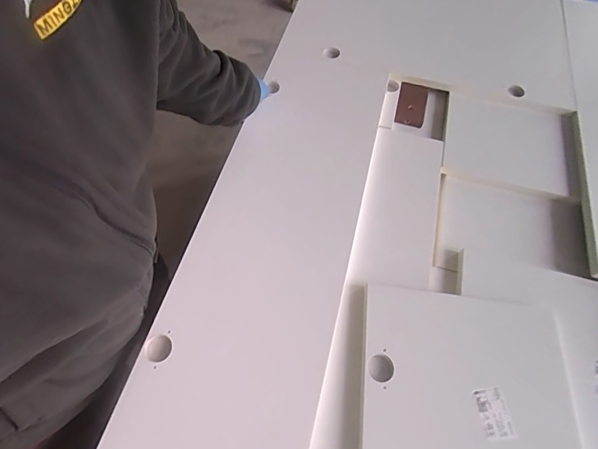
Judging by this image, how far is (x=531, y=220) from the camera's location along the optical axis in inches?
27.14

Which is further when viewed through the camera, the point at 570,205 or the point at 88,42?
the point at 570,205

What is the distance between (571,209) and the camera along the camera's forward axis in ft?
2.27

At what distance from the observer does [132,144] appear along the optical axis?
290mm

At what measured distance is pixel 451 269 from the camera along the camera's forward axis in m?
0.62

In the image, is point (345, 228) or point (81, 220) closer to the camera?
point (81, 220)

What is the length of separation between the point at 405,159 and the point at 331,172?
14.1 centimetres

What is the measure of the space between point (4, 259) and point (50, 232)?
0.03 metres

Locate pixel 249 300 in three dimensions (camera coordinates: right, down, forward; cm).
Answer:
(-8.2, 12.3, 60.2)

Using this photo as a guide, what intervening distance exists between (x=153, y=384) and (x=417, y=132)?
641mm

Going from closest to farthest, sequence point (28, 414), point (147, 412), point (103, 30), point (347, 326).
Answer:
point (103, 30) → point (28, 414) → point (147, 412) → point (347, 326)

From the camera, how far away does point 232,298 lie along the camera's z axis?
0.60m

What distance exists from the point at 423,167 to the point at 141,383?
0.58 m

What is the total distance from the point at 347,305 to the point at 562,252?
1.329 feet

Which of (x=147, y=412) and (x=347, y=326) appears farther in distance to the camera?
(x=347, y=326)

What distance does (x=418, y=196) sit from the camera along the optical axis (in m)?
0.68

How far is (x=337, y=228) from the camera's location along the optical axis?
25.02 inches

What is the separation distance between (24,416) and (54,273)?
0.27 meters

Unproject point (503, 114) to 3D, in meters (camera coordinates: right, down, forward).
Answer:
(0.438, -0.234, 0.808)

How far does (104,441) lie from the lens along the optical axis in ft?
1.46

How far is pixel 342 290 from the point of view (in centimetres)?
56.4

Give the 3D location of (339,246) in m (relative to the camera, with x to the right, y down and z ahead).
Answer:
(0.067, 0.036, 0.611)

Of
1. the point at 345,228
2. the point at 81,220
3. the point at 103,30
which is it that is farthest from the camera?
the point at 345,228
